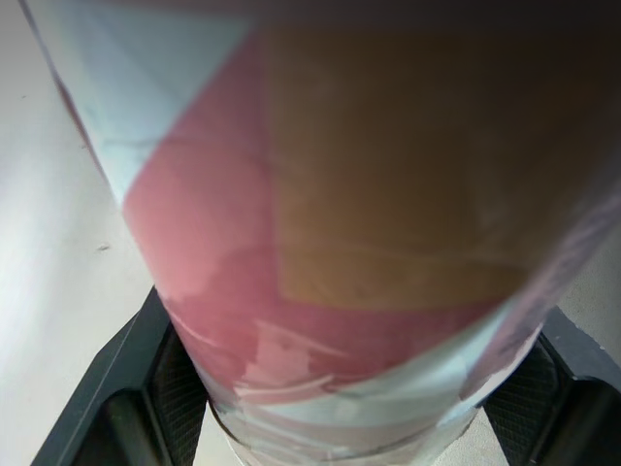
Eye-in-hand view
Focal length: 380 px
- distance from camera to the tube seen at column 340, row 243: 4 cm
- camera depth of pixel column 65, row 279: 13 cm
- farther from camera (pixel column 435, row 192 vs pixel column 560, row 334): Pixel column 560, row 334
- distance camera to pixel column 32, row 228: 14 cm
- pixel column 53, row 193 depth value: 14 cm
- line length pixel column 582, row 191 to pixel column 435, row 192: 2 cm
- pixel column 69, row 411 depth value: 6 cm
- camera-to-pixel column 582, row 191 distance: 5 cm
